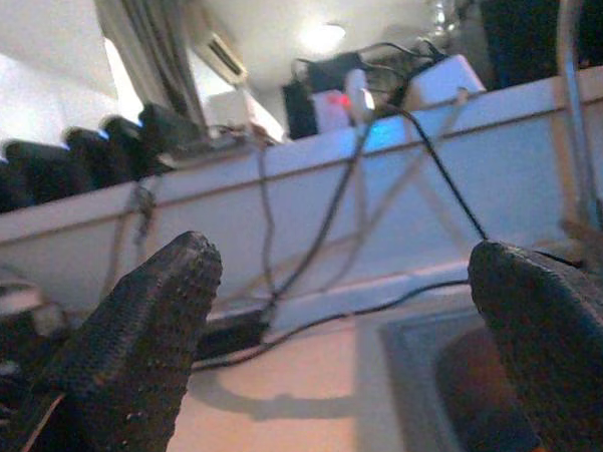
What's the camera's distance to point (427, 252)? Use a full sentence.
Looking through the camera, point (427, 252) is about 52.6 centimetres away.
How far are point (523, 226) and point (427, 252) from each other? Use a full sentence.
Measured in 3D, the distance from point (523, 226) to point (427, 252) is 12.2 centimetres.
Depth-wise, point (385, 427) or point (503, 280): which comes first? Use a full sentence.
Looking at point (385, 427) and point (503, 280), the camera sits closer to point (503, 280).
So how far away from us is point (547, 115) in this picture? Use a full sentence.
In camera coordinates, point (547, 115) has a depth of 48.5 centimetres.
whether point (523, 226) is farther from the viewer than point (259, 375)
yes
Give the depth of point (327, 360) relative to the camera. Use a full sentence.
From the lens, point (327, 360) is about 42.9 centimetres away.
